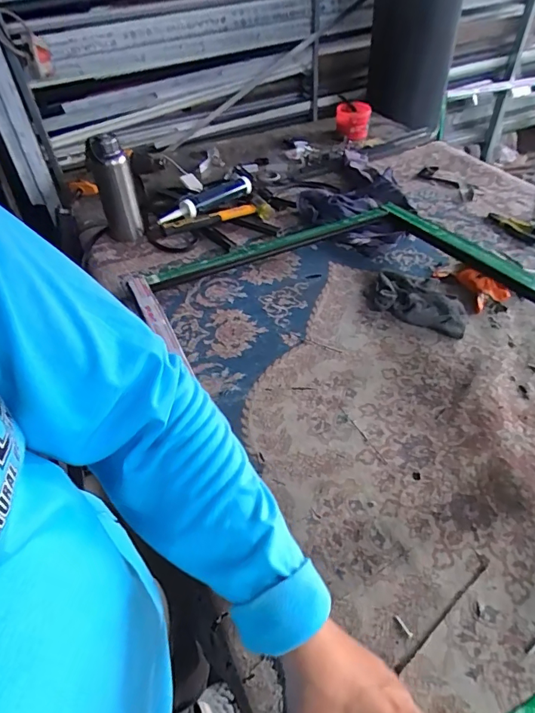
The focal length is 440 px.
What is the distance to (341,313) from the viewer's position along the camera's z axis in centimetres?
93.1

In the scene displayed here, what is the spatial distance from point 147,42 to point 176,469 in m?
1.71

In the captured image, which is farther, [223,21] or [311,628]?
[223,21]

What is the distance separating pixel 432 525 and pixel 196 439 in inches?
16.50

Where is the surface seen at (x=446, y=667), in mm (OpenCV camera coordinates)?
(199, 346, 488)

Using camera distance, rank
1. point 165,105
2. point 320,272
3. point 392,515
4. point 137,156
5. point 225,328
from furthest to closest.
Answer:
1. point 165,105
2. point 137,156
3. point 320,272
4. point 225,328
5. point 392,515

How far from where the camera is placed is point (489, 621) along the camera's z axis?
0.52 meters

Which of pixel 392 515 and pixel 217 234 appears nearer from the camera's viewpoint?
pixel 392 515

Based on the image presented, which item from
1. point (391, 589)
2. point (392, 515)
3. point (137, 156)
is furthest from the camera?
point (137, 156)

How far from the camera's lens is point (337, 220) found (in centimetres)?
112.6

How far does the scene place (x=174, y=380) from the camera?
34.3 centimetres

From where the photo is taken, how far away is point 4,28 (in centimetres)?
137.0

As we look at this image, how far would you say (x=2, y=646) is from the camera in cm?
23.2

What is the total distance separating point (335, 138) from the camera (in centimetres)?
166.9

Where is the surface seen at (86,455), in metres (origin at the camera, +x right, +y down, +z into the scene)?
(-0.134, 0.074, 0.325)

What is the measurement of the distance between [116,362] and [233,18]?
5.723 ft

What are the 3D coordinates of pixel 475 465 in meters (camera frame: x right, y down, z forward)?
(0.315, 0.165, 0.664)

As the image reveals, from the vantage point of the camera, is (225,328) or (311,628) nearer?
(311,628)

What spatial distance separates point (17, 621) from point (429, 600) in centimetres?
47.4

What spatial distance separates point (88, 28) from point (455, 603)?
6.224 feet

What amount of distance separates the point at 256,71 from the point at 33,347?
226.4 cm

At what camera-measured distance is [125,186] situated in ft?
3.47

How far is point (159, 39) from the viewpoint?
1538mm
